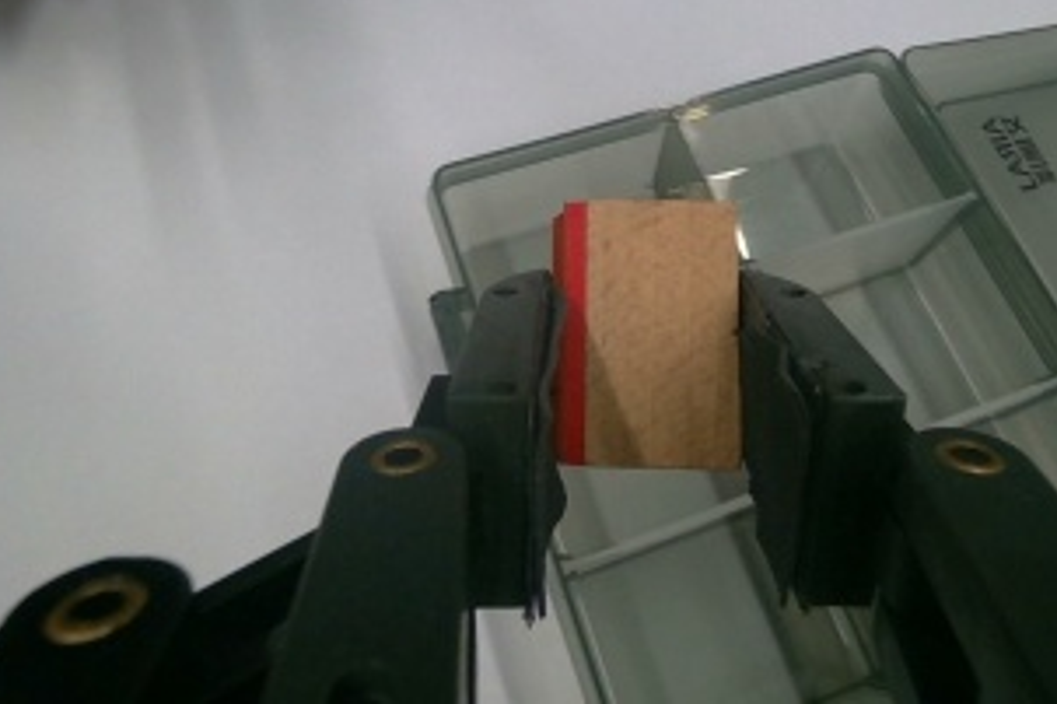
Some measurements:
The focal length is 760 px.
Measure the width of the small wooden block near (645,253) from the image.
roughly 1.9 centimeters
